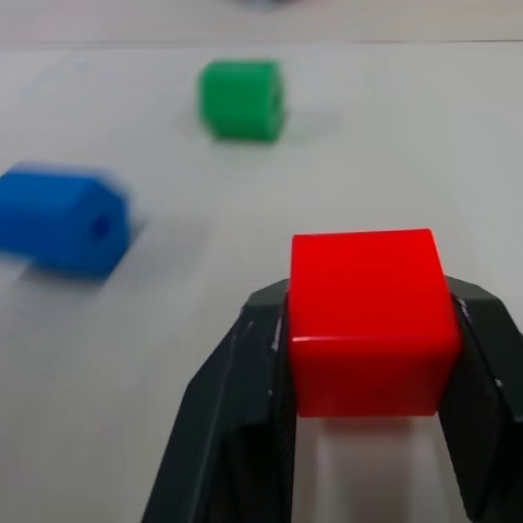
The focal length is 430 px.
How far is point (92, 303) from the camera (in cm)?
12.8
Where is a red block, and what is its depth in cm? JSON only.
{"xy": [375, 338], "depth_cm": 7.0}
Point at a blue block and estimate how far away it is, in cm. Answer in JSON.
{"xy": [68, 222], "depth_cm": 11.6}
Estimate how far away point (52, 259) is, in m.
0.12
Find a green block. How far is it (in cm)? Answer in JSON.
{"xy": [242, 92], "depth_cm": 16.6}
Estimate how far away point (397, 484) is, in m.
0.09
